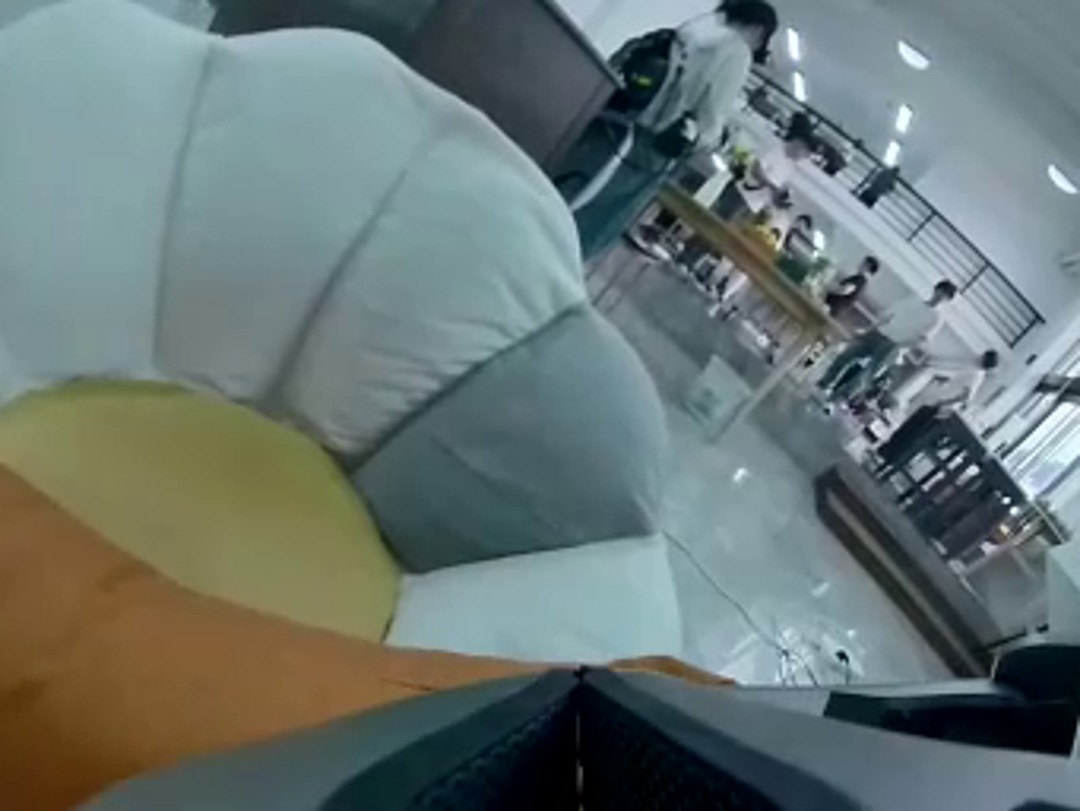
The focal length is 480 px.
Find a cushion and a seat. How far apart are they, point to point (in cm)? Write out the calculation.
Cushion: pixel (543, 451), depth ≈ 44.7 cm
Seat: pixel (277, 223), depth ≈ 37.9 cm
Offset in the image plane ≈ 32.1 cm
Depth offset = 44.7 - 37.9 = 6.8 cm
Distance = √(offset in the image plane² + depth offset²) = √(32.1² + 6.8²) = 32.8 cm
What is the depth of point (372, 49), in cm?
39.8
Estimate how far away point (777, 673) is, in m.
1.125
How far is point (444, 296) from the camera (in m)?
0.444
